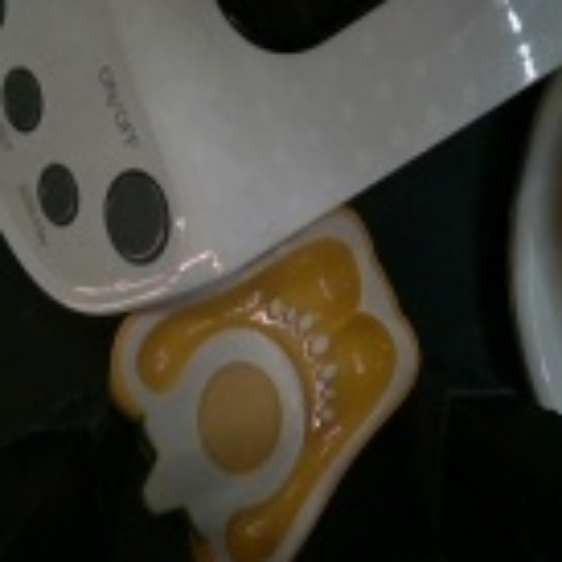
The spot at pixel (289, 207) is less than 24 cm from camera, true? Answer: Yes.
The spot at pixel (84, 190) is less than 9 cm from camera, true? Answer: No.
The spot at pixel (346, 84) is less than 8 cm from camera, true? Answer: No.
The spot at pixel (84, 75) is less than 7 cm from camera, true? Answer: No.
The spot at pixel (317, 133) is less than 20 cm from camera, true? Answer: Yes.
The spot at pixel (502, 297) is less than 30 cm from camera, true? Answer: Yes.
